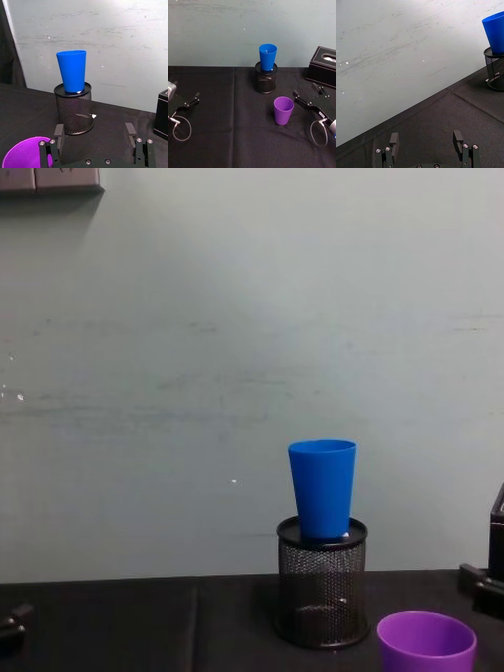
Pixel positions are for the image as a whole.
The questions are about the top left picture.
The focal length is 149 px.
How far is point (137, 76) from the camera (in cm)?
65.4
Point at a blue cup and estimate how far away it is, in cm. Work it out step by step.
Location: (72, 70)
Edge pixels: (60, 71), (85, 71)
Span in the image = 85 - 60 = 25 px
Actual span ≈ 5.2 cm
Depth = focal length × actual span / span in the image = 149 × 5.2 / 25 = 31.0 cm
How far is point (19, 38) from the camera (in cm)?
96.8
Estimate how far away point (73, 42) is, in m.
0.766
